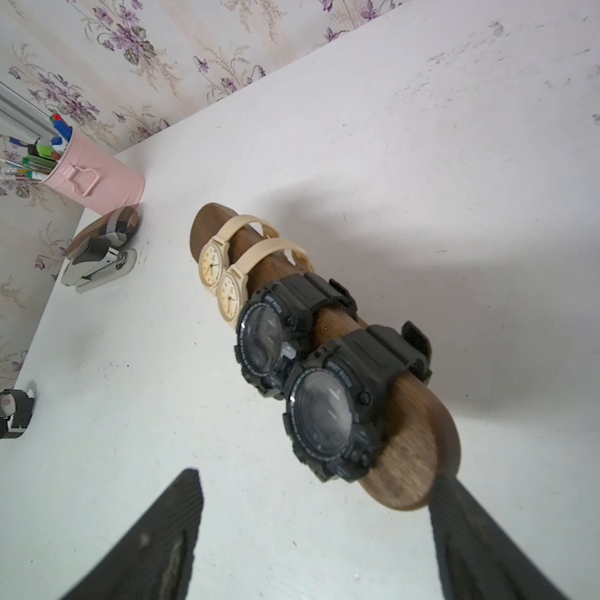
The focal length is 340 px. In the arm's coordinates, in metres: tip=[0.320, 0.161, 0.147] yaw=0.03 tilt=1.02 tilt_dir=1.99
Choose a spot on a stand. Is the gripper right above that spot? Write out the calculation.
Stand: pixel (424, 456)
Spot straight below the gripper: (387, 483)
Error right in the picture ~ 0.018 m
Error up in the picture ~ 0.009 m
Picture right, in the arm's axes = (cos(yaw), sin(yaw)) = (cos(0.03), sin(0.03)) = (1.000, 0.030)
Picture up, in the arm's axes = (-sin(yaw), cos(yaw)) = (-0.030, 1.000)
Move = error right * picture right + error up * picture up = 0.018 * (1.000, 0.030) + 0.009 * (-0.030, 1.000) = (0.018, 0.010) m
New position = tip + move = (0.320, 0.161) + (0.018, 0.010) = (0.338, 0.171) m
Length of the move = sqrt(0.018**2 + 0.010**2) = 0.021 m
Lined up (within 0.02 m)? 0.021 >= 0.02, so no
